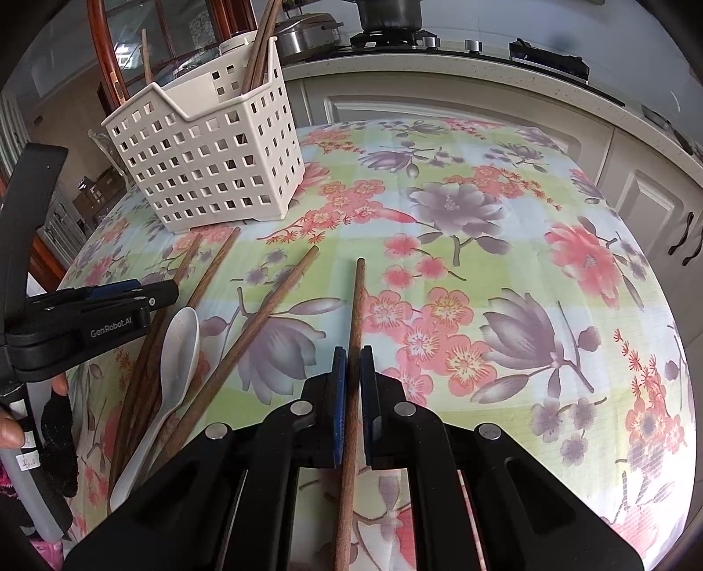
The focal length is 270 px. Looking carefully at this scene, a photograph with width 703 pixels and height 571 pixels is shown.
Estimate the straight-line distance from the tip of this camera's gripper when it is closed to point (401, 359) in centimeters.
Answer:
2.3

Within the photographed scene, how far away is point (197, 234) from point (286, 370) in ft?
0.568

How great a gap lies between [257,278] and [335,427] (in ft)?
0.426

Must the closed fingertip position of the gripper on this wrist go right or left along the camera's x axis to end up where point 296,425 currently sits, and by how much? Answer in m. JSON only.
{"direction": "left", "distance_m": 0.018}

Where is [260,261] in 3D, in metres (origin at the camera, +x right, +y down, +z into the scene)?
(-0.067, -0.021, 0.187)

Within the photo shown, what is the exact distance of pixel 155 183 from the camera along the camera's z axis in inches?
7.10

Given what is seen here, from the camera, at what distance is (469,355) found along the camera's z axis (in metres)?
0.125

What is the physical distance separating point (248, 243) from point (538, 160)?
32.9 centimetres

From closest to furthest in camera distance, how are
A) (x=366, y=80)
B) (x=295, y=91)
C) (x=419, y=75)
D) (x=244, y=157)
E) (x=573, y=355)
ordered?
1. (x=573, y=355)
2. (x=244, y=157)
3. (x=419, y=75)
4. (x=366, y=80)
5. (x=295, y=91)

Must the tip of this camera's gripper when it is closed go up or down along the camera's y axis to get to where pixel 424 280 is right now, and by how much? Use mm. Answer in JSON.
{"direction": "up", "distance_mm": 42}

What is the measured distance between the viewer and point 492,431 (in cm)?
6.4

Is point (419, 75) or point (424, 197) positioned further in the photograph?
point (419, 75)

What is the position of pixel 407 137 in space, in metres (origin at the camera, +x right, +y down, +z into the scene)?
(0.067, -0.188, 0.291)

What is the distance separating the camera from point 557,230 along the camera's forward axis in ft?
0.553

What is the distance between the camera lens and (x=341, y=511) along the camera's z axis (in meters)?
0.087

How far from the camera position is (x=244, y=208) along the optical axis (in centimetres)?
20.3

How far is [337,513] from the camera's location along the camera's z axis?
8.8 centimetres

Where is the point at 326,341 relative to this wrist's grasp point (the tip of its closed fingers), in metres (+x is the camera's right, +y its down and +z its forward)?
(-0.015, -0.009, 0.013)

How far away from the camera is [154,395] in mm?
131

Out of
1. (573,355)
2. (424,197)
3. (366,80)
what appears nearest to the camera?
(573,355)

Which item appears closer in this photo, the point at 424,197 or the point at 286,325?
the point at 286,325

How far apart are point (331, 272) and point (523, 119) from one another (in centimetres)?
50.3

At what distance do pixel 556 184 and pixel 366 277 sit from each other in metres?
0.232

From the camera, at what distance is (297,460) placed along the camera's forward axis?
6.5 centimetres

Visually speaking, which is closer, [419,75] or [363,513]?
[363,513]

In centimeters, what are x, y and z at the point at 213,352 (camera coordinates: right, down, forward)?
(-8.5, 3.8, 14.6)

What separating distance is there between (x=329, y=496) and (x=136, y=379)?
15.2 centimetres
